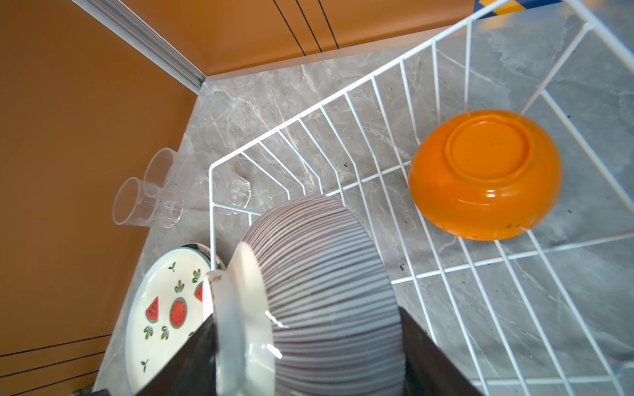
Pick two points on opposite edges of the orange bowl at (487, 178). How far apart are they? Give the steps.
Real span ≈ 10.3 cm
Edges: (485, 110), (485, 240)
Apparent span = 240 − 110 = 130 px
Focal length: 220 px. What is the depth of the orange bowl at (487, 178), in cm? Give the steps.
Depth = focal length × real span / apparent span = 220 × 10.3 / 130 = 17.4 cm
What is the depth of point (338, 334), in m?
0.074
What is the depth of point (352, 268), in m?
0.081
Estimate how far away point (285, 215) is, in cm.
10.0
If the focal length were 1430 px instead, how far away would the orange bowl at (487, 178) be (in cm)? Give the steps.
Depth = focal length × real span / apparent span = 1430 × 10.3 / 130 = 113.3 cm
